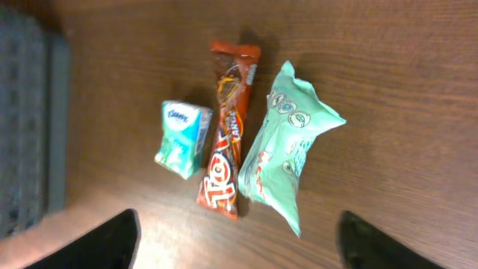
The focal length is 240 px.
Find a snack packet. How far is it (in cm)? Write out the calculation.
Pixel: (236, 58)
Edges: (212, 209), (236, 46)
Size in the image = √((236 - 212)² + (209 - 46)²) = 165 px
True size ≈ 16.3 cm
Depth = focal length · true size / size in the image = 240 · 16.3 / 165 = 23.7 cm
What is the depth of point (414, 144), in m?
0.181
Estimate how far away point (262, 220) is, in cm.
24.5
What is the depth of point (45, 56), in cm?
37.7
